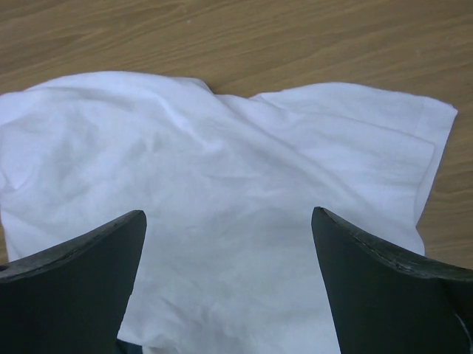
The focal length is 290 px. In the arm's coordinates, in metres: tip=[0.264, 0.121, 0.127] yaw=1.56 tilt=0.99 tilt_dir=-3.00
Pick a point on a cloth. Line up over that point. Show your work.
Cloth: at (227, 173)
Going straight down, the gripper lands at: (259, 213)
Gap right in the picture: about -0.027 m
Gap up in the picture: about 0.035 m
Picture right, in the arm's axes = (cos(yaw), sin(yaw)) = (cos(1.56), sin(1.56)) = (0.011, 1.000)
Picture up, in the arm's axes = (-sin(yaw), cos(yaw)) = (-1.000, 0.011)
Move = gap right * picture right + gap up * picture up = -0.027 * (0.011, 1.000) + 0.035 * (-1.000, 0.011) = (-0.035, -0.027) m
Goal = tip + move = (0.264, 0.121) + (-0.035, -0.027) = (0.229, 0.094) m
Distance to move = sqrt((-0.035)^2 + (-0.027)^2) = 0.044 m
Already lined up (within 0.02 m)? 0.044 >= 0.02, so no
